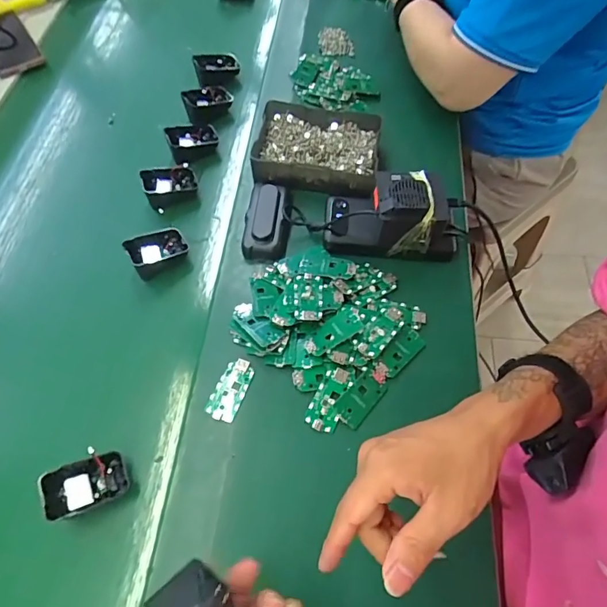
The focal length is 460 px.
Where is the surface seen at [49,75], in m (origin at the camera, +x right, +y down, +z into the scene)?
(-0.430, -0.387, 0.772)

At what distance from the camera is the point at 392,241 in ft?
1.710

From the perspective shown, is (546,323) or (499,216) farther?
(546,323)

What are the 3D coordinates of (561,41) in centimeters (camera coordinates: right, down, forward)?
(31.1, -31.6, 54.9)

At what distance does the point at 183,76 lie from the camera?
0.672 metres

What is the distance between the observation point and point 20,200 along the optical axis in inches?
24.29

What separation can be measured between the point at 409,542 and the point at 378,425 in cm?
18.2

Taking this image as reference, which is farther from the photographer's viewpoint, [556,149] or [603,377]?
[556,149]

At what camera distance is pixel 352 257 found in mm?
547

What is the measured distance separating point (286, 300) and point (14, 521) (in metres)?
0.446

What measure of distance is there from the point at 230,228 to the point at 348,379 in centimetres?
24.5

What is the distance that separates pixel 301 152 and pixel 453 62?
22.5cm

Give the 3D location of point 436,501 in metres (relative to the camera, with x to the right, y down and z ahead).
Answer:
(0.081, 0.121, 0.278)

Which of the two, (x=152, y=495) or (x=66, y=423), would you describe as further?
(x=66, y=423)

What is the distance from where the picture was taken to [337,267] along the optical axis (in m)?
0.526

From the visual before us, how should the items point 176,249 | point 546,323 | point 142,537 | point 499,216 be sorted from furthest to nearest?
point 546,323
point 499,216
point 176,249
point 142,537

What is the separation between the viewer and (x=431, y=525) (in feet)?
0.900

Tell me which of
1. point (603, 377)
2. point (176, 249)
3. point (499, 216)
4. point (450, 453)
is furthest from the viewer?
point (499, 216)

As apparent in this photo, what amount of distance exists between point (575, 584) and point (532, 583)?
2.84 inches

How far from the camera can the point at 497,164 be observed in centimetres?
77.3

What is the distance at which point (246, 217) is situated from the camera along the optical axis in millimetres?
565

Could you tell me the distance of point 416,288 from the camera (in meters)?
0.527

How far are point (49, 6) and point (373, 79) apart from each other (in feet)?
2.038
